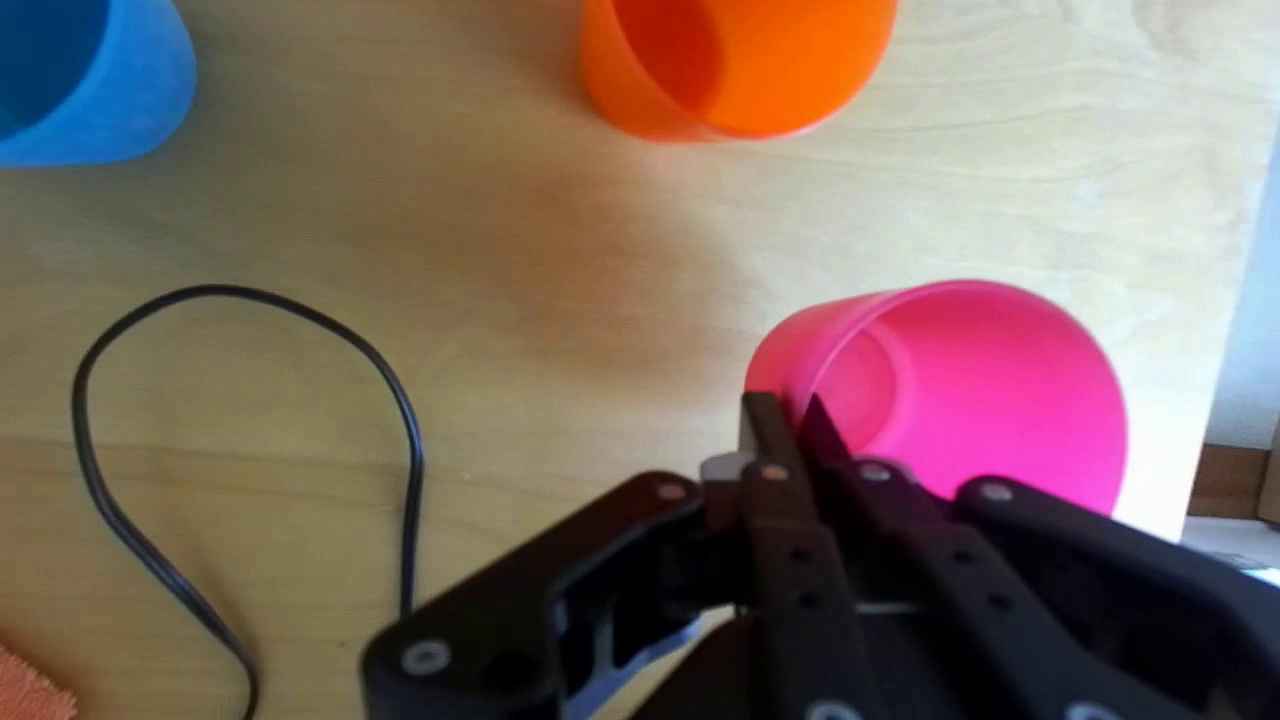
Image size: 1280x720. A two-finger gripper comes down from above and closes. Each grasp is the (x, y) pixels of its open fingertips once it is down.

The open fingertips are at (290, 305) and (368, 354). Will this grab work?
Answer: No

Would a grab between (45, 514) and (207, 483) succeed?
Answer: Yes

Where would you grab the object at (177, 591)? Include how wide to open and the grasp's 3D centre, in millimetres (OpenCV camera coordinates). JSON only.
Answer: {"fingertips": [[16, 331], [173, 402]], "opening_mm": 44, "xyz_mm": [-162, 2, 218]}

